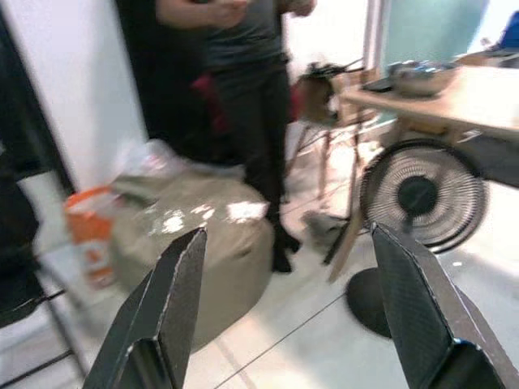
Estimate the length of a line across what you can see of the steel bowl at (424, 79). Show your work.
True size ≈ 14.4 cm
Edges: (391, 79), (453, 79)
Apparent size = 453 − 391 = 62 px
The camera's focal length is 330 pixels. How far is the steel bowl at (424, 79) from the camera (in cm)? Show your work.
Depth = focal length × true size ÷ apparent size = 330 × 14.4 ÷ 62 = 76.6 cm
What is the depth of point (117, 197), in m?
1.138
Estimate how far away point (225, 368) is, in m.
0.907
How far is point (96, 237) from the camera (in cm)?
112.3
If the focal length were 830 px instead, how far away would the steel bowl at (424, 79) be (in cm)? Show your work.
Depth = focal length × true size ÷ apparent size = 830 × 14.4 ÷ 62 = 192.8 cm
